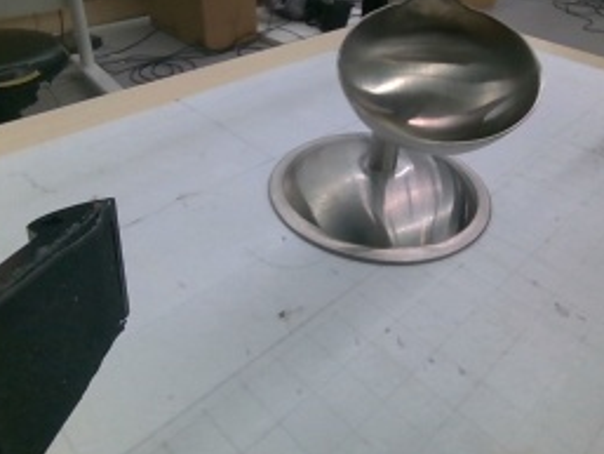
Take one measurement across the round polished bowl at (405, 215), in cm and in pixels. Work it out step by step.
Physical size ≈ 14.0 cm
Edges: (275, 171), (480, 232)
Size in pixels = √((480 − 275)² + (232 − 171)²) = 214 px
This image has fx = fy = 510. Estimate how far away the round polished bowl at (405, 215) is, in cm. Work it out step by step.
Distance = focal length × physical size ÷ size in pixels = 510 × 14.0 ÷ 214 = 33.4 cm
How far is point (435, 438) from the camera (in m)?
0.21
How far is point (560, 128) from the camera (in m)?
0.44
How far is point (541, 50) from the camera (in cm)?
60.4
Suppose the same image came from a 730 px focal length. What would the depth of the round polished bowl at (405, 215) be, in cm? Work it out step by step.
Distance = focal length × physical size ÷ size in pixels = 730 × 14.0 ÷ 214 = 47.8 cm
